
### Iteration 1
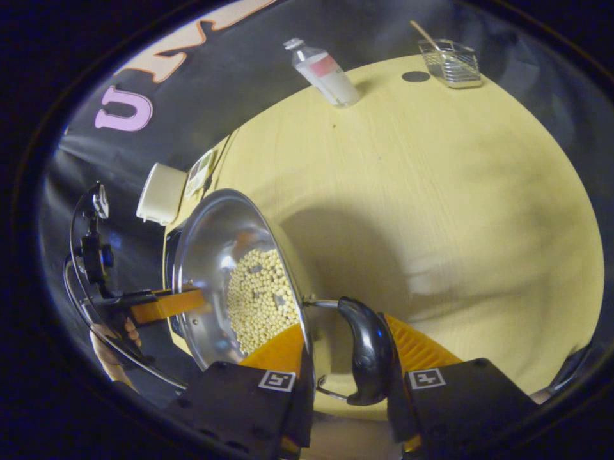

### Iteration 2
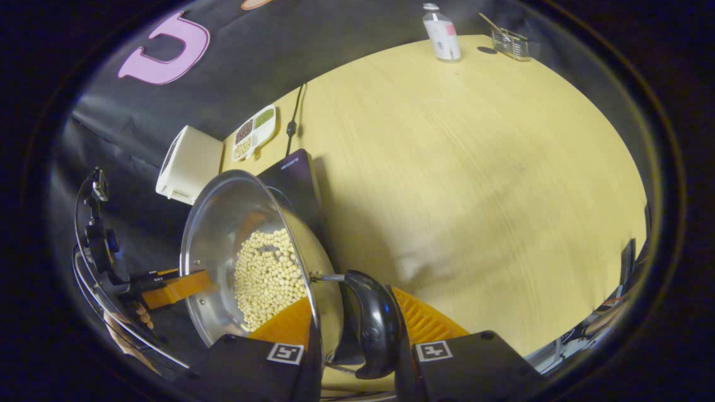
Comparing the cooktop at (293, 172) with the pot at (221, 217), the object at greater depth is the cooktop.
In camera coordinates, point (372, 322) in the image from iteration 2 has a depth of 85 mm.
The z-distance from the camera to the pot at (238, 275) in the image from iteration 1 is 268 mm.
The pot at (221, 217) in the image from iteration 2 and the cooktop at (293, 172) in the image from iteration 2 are 126 mm apart.
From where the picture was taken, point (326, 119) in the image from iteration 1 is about 330 mm away.
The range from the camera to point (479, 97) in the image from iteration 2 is 264 mm.
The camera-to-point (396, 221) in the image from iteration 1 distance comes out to 213 mm.
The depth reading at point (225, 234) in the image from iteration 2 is 235 mm.
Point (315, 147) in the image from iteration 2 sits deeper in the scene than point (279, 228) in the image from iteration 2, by 139 mm.
